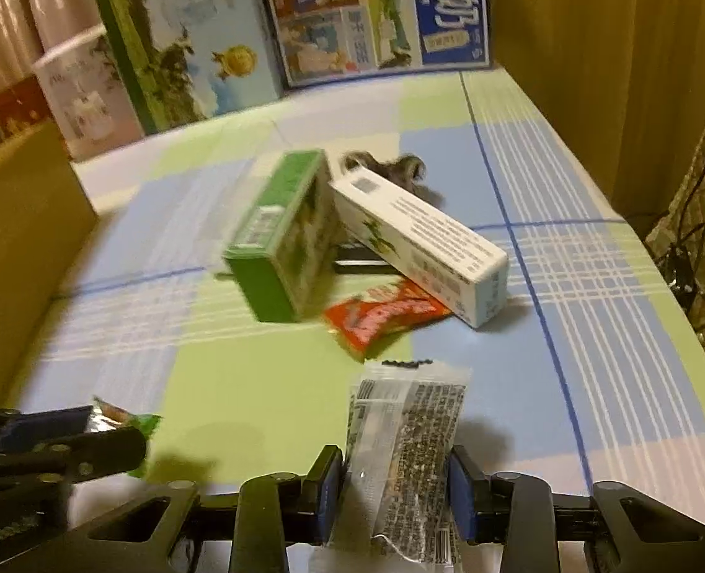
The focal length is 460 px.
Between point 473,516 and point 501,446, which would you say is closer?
point 473,516

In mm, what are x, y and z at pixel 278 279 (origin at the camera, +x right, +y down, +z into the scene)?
(-41, -4, 260)

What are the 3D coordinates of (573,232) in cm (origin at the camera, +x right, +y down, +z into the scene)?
(15.3, -4.2, 29.9)

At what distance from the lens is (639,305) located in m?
0.242

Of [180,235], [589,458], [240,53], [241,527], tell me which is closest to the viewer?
[241,527]

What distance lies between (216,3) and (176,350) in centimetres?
44.8

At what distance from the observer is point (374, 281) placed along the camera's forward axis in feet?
0.977

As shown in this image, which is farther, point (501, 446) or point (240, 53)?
point (240, 53)

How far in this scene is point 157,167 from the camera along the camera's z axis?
51.9cm

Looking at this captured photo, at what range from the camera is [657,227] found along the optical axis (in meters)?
0.747

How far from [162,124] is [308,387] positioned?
519 millimetres

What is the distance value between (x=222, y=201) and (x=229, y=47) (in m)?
0.262

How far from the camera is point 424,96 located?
0.516 meters

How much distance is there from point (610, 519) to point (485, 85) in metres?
0.555

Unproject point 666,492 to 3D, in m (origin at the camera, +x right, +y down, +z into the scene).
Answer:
(0.141, 0.089, 0.158)

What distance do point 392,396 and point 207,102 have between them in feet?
1.858

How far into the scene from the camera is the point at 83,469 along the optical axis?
0.456 ft

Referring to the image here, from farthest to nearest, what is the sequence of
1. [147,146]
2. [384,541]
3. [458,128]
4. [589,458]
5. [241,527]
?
[147,146] → [458,128] → [589,458] → [384,541] → [241,527]

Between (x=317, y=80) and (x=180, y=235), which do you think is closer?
(x=180, y=235)

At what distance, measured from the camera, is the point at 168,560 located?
0.196 ft

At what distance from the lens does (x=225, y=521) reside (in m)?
0.084

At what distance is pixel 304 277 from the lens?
283 mm

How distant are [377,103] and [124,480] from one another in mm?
466
